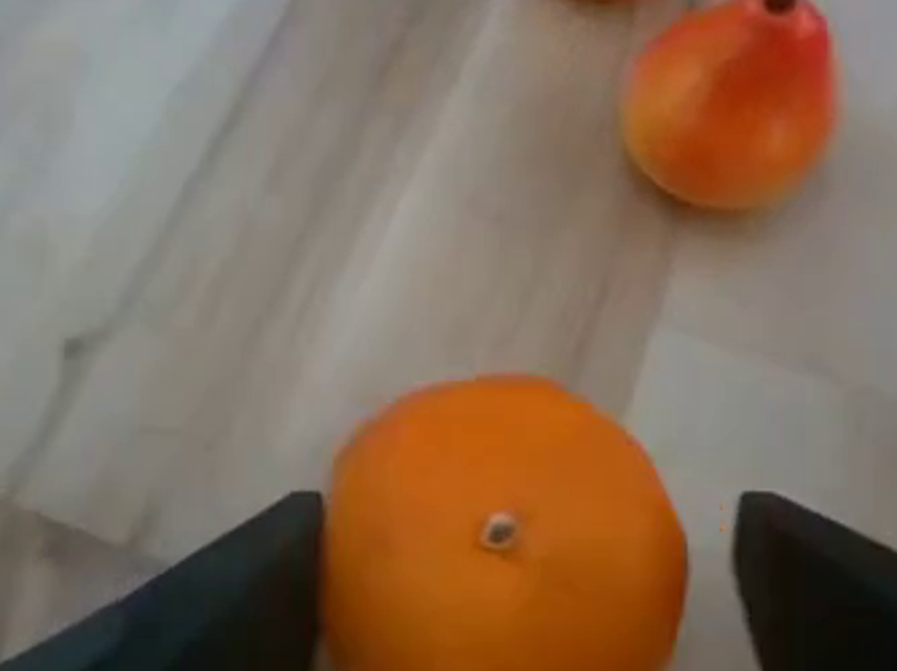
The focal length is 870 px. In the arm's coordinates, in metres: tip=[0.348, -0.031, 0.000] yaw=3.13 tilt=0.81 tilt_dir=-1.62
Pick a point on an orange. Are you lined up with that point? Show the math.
Orange: at (506, 554)
Going straight down, the gripper lands at: (548, 531)
Gap right in the picture ≈ -0.007 m
Gap up in the picture ≈ -0.008 m
Picture right, in the arm's axes = (cos(yaw), sin(yaw)) = (cos(3.13), sin(3.13)) = (-1.000, 0.012)
Picture up, in the arm's axes = (-sin(yaw), cos(yaw)) = (-0.012, -1.000)
Move = gap right × picture right + gap up × picture up = -0.007 × (-1.000, 0.012) + (-0.008) × (-0.012, -1.000) = (0.007, 0.008) m
New position = tip + move = (0.348, -0.031) + (0.007, 0.008) = (0.355, -0.023) m
Distance to move = √(0.007² + 0.008²) = 0.011 m
Lined up (within 0.02 m)? 0.011 < 0.02, so yes
